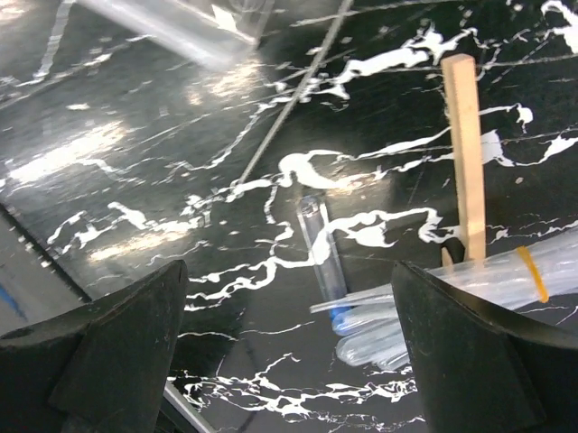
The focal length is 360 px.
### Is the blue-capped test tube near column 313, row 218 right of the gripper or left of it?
right

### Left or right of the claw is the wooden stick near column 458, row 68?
right

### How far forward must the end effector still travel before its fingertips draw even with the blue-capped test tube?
0.033 m

